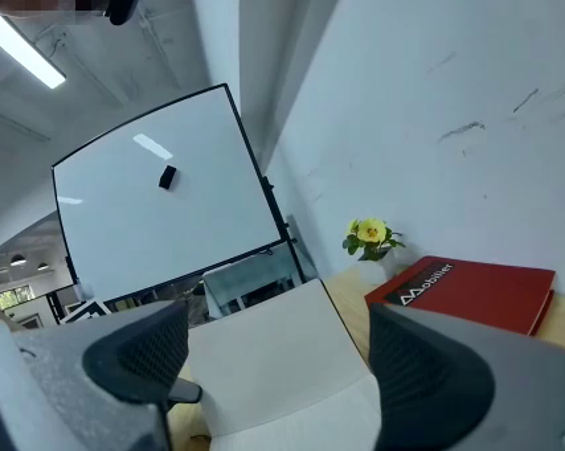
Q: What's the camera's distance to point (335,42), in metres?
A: Roughly 0.342 m.
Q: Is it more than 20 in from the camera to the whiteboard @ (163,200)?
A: Yes
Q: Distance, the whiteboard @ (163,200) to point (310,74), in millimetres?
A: About 831 mm, straight-line.
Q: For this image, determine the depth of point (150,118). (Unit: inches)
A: About 33.7 in from the camera.
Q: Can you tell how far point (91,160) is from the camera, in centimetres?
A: Depth: 81.4 cm.
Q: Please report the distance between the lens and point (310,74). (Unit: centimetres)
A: Roughly 49.2 cm from the viewpoint.
